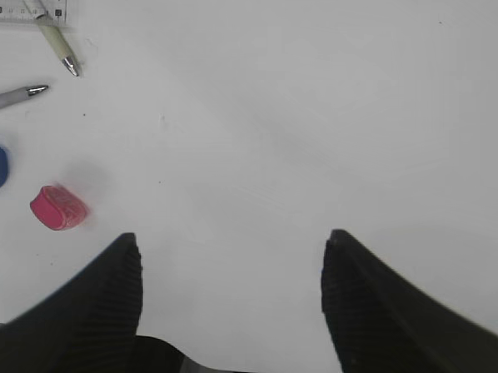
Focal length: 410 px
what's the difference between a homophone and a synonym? Homophones sound the same but have different meanings, while synonyms are different words with similar meanings.
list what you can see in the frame Two pens, a small pinkish-red object, part of a blue object, part of a ruler, a white tabletop, and two dark gripper fingers.
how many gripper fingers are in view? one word Two
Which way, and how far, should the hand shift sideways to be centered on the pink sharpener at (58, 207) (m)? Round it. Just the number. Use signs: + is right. -0.13
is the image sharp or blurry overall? It's a bit soft, but the objects on the table are still easy to make out.
